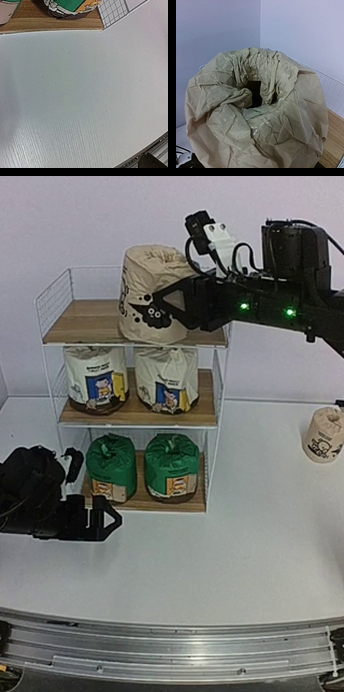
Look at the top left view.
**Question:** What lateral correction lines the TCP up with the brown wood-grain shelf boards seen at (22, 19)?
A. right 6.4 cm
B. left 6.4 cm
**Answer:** B

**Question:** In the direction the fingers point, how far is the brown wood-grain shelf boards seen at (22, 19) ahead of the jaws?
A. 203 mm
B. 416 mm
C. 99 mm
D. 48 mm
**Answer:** A

